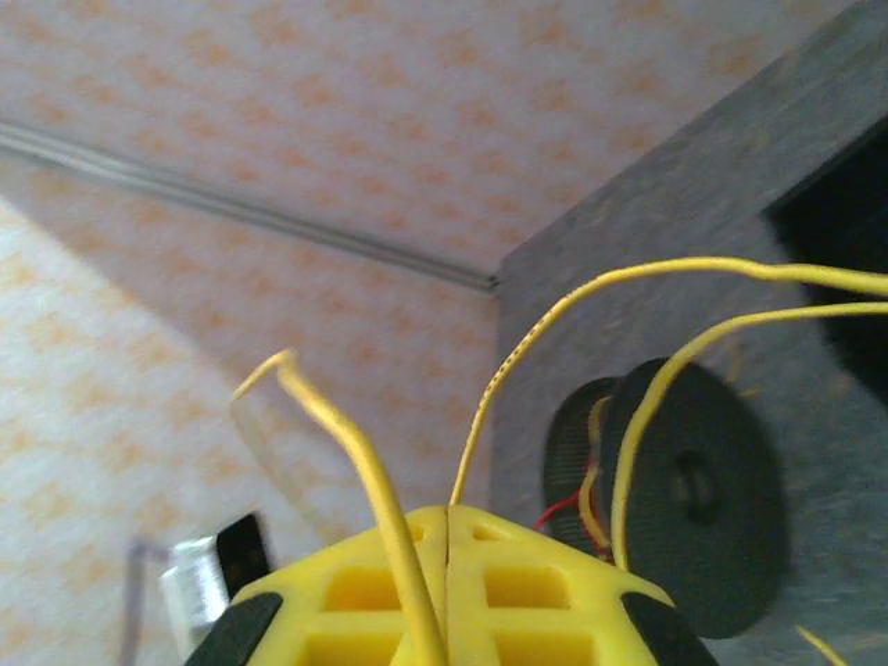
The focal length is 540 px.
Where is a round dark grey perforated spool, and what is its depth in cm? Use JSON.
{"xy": [716, 551], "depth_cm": 38.8}
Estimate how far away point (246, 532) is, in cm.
27.3
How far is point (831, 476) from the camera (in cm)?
41.2
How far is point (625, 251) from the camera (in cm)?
69.1
